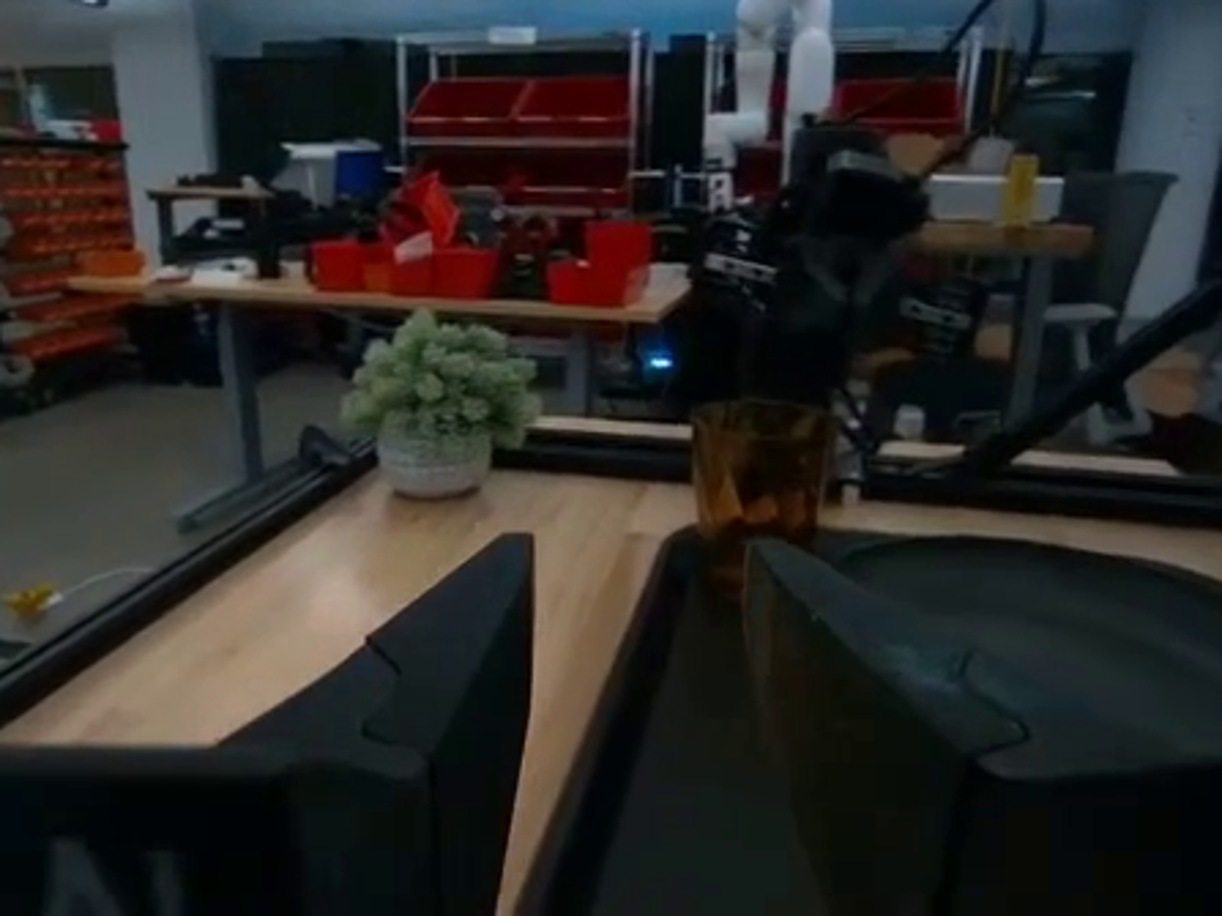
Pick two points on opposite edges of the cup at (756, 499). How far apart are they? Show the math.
Real span: about 7.8 cm
Edges: (698, 499), (821, 499)
Span in pixels = 821 - 698 = 123 px
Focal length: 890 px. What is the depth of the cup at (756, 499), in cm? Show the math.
Distance = focal length * real span / span in pixels = 890 * 7.8 / 123 = 56.4 cm
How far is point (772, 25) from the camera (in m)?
2.084
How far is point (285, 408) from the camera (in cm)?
378.0
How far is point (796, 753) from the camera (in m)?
0.090
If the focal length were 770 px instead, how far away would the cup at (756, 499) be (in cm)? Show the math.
Distance = focal length * real span / span in pixels = 770 * 7.8 / 123 = 48.8 cm
